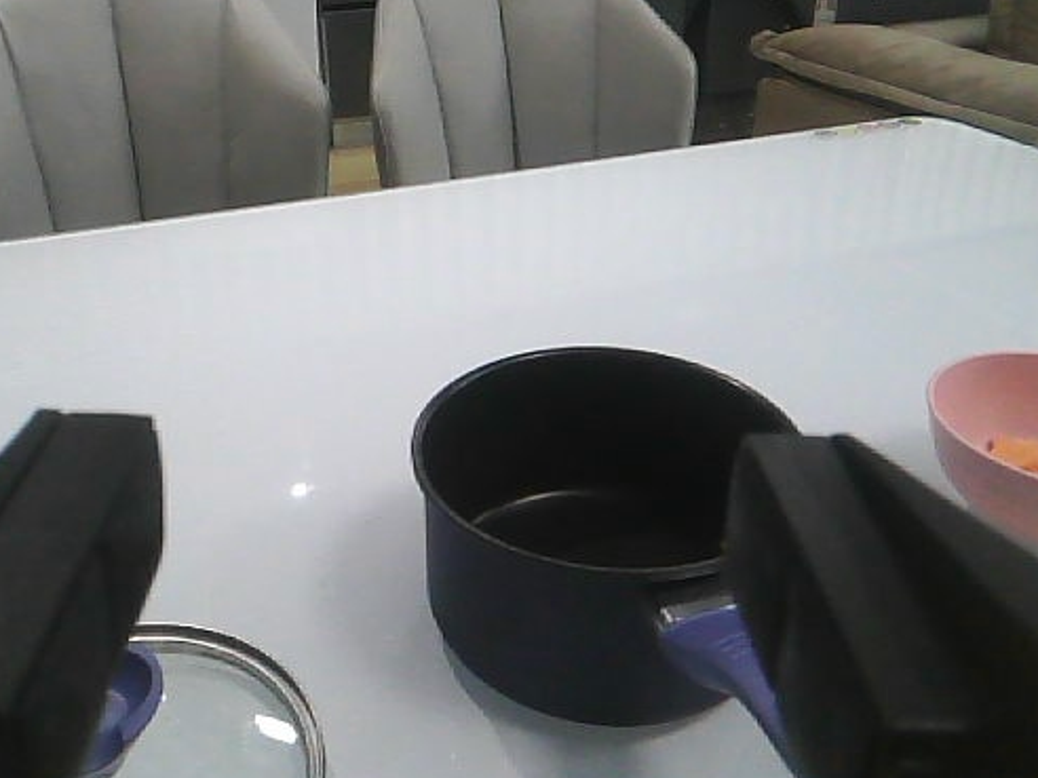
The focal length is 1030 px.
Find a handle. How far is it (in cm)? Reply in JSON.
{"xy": [709, 646], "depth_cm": 34.4}
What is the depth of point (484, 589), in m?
0.411
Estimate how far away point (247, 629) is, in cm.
47.3
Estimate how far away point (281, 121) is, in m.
1.352
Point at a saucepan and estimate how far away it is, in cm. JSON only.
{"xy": [572, 467], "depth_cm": 54.5}
